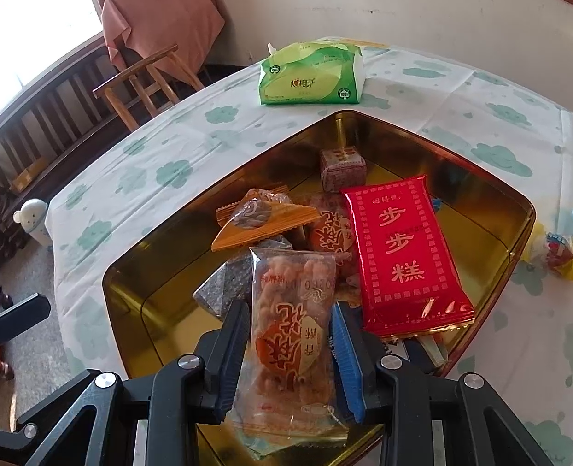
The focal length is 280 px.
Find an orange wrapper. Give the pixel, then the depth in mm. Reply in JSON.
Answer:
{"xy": [262, 222], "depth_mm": 177}

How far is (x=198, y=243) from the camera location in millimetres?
209

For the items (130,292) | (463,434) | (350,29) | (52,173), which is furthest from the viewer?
(52,173)

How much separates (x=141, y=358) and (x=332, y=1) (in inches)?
61.80

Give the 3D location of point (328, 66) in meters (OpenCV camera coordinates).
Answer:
(0.050, -0.203, 0.300)

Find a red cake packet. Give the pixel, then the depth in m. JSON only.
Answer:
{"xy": [402, 259], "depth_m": 0.145}

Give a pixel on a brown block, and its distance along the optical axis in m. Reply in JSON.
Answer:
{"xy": [342, 169], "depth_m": 0.198}

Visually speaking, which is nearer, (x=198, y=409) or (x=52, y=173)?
(x=198, y=409)

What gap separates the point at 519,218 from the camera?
138mm

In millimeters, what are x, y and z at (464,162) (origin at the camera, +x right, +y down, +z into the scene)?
(119, -47, 159)

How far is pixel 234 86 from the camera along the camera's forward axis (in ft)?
1.47

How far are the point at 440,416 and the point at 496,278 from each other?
0.14m

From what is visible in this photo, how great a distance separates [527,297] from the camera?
13.8cm

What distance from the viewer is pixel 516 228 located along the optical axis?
0.14m

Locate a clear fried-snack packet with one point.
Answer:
(294, 314)

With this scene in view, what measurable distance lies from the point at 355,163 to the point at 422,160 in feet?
0.17

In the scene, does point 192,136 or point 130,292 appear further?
point 192,136

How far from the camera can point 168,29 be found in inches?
59.51

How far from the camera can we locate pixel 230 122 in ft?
1.17

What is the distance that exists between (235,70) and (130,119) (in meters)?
1.55

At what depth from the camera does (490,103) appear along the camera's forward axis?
11.13 inches
